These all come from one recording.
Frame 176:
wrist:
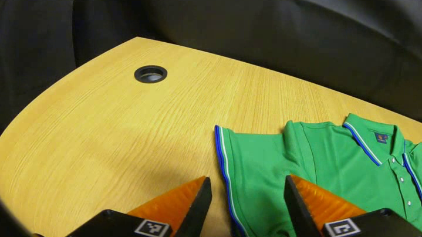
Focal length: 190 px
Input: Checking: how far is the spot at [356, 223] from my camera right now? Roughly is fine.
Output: roughly 56 millimeters
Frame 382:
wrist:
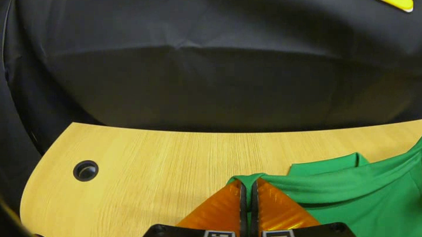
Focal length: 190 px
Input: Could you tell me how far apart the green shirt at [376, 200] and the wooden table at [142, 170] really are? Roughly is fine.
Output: roughly 361 millimeters
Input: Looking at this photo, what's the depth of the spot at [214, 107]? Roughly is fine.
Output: roughly 340 millimeters
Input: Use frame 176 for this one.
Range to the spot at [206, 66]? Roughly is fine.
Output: roughly 324 millimeters
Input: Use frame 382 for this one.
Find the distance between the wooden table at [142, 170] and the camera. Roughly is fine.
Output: roughly 278 millimeters
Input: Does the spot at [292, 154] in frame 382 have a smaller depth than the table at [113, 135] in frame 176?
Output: nope
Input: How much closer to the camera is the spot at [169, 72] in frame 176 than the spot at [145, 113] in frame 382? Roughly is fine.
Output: 64 millimeters
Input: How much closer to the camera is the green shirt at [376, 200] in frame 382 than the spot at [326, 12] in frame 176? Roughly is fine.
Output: 76 millimeters
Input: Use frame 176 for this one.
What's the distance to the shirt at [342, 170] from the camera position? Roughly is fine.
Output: roughly 175 millimeters
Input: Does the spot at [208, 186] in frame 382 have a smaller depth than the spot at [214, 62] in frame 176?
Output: yep
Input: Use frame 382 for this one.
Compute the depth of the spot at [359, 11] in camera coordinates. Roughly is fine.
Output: roughly 198 millimeters
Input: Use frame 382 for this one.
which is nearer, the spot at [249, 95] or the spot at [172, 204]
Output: the spot at [172, 204]
